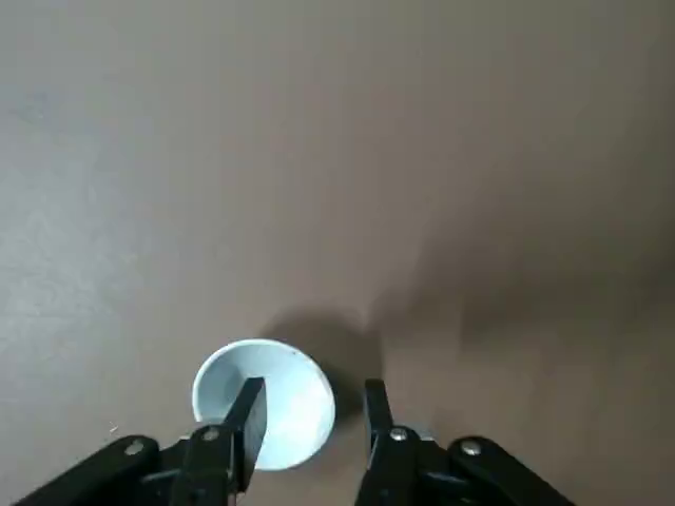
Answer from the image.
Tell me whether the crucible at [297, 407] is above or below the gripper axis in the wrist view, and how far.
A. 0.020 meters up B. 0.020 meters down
B
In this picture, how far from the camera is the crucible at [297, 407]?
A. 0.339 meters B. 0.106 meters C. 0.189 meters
C
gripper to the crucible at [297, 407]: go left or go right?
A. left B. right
A
